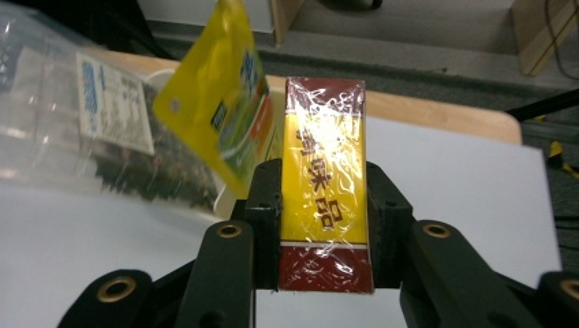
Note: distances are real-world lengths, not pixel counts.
| the point at (149, 193) to the point at (456, 130) straight line | 38.4 cm. |
| real distance the point at (204, 130) to the yellow-and-red box @ (324, 185) | 10.5 cm. |
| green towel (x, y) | Not in the image. |
| farthest of the point at (26, 278) and the point at (208, 156) | The point at (26, 278). |
